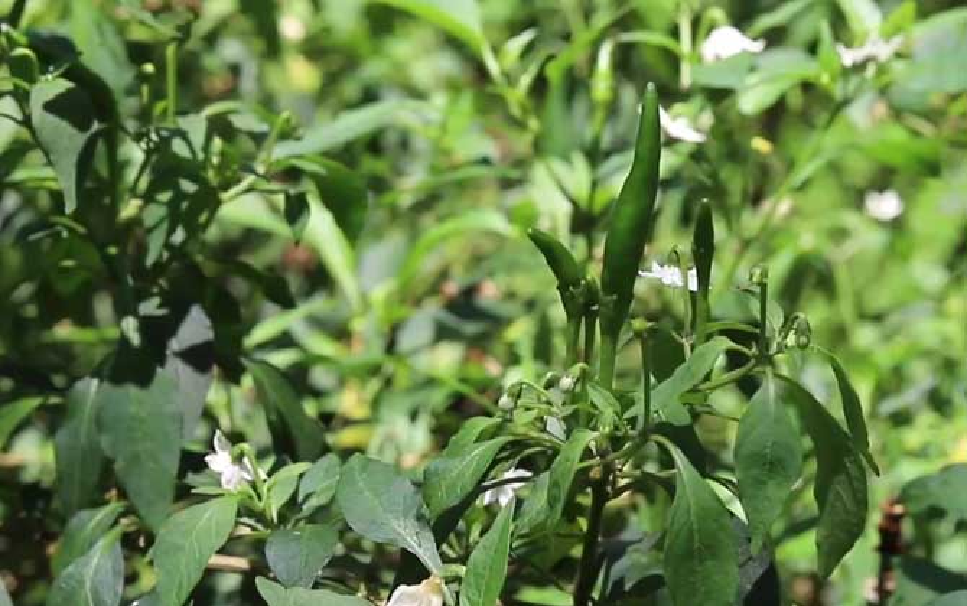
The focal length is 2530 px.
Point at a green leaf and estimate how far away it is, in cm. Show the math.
Position in the image: (833, 481)
Edges: (797, 383), (846, 553)
Span in pixels = sqrt((846 - 797)**2 + (553 - 383)**2) = 177 px
Actual span ~ 4.2 cm
Distance from the camera = focal length * actual span / span in pixels = 2530 * 4.2 / 177 = 60.0 cm
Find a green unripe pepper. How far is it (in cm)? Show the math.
Position in the image: (629, 230)
Edges: (604, 380), (653, 85)
Span in pixels = sqrt((653 - 604)**2 + (380 - 85)**2) = 299 px
Actual span ~ 7.4 cm
Distance from the camera = focal length * actual span / span in pixels = 2530 * 7.4 / 299 = 62.6 cm
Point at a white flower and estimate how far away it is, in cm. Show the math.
Position in the image: (869, 51)
Edges: (840, 58), (902, 42)
Span in pixels = sqrt((902 - 840)**2 + (58 - 42)**2) = 64 px
Actual span ~ 2.2 cm
Distance from the camera = focal length * actual span / span in pixels = 2530 * 2.2 / 64 = 87.0 cm
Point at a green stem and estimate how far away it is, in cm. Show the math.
Position in the image: (645, 385)
Edges: (644, 436), (645, 331)
Span in pixels = sqrt((645 - 644)**2 + (436 - 331)**2) = 105 px
Actual span ~ 2.5 cm
Distance from the camera = focal length * actual span / span in pixels = 2530 * 2.5 / 105 = 60.2 cm
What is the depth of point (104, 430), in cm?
73.1
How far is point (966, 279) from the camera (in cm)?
110.8
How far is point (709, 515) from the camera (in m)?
0.595
